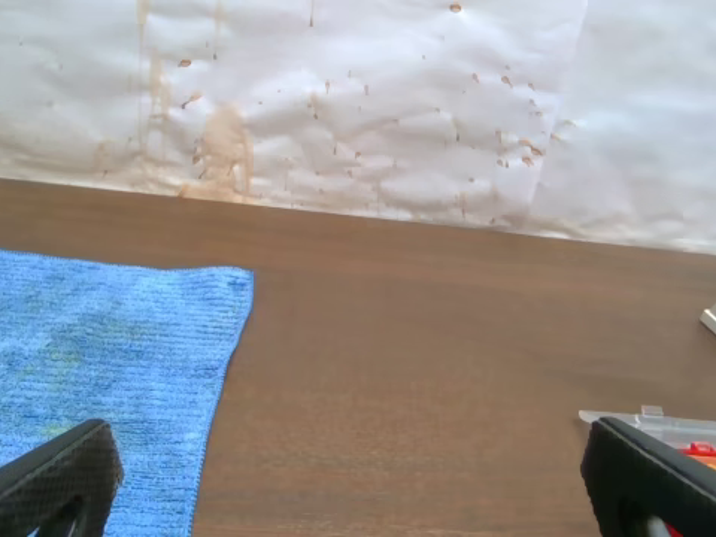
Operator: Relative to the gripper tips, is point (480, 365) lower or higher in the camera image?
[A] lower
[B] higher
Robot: [B] higher
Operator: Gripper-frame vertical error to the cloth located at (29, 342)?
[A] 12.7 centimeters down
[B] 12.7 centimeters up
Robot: [A] 12.7 centimeters down
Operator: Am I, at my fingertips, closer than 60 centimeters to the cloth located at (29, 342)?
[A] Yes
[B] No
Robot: [A] Yes
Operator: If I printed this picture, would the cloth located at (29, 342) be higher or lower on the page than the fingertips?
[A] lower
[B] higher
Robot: [B] higher
